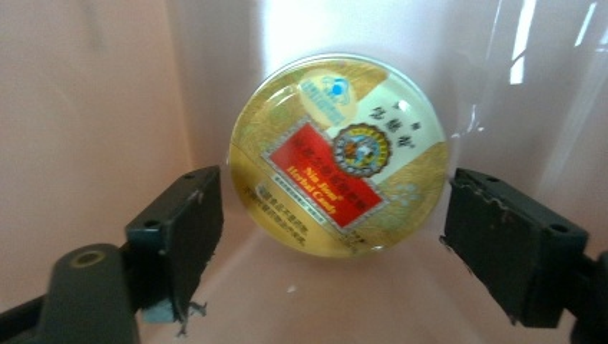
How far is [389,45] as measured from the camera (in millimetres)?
108

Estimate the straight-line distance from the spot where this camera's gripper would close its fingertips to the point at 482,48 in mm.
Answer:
70

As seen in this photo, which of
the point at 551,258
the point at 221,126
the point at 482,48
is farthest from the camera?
the point at 221,126

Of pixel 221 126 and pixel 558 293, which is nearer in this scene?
pixel 558 293

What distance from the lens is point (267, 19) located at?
11.1 centimetres

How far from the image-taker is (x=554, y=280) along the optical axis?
0.214 feet

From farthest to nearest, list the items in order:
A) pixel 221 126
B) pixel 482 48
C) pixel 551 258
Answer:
1. pixel 221 126
2. pixel 482 48
3. pixel 551 258

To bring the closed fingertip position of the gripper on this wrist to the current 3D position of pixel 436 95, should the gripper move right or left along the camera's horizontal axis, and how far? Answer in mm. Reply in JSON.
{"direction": "right", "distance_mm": 39}

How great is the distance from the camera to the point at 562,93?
0.10 m

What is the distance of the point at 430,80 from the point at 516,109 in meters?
0.03

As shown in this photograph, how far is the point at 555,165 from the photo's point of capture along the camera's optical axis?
0.384 feet

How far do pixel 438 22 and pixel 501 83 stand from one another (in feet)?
0.10

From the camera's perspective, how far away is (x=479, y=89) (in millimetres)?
109

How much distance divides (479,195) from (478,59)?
0.173 ft

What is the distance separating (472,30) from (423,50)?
16mm

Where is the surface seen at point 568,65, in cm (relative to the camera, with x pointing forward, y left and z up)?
(10.1, -8.6, 3.5)

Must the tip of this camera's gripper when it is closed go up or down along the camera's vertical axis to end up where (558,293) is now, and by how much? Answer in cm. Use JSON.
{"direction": "down", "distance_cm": 1.9}

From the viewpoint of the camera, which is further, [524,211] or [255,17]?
[255,17]

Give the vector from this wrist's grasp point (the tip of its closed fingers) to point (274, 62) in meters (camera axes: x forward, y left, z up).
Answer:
(0.005, 0.020, 0.048)

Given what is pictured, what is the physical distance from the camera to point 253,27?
0.11m

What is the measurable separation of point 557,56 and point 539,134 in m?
0.03

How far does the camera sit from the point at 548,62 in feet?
0.33

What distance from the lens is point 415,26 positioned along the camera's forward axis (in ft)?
0.34

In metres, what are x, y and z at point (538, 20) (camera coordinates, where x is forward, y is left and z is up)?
(0.097, -0.073, 0.047)

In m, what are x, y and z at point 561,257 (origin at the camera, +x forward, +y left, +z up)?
(0.063, -0.053, -0.018)

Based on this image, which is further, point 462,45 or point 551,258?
point 462,45
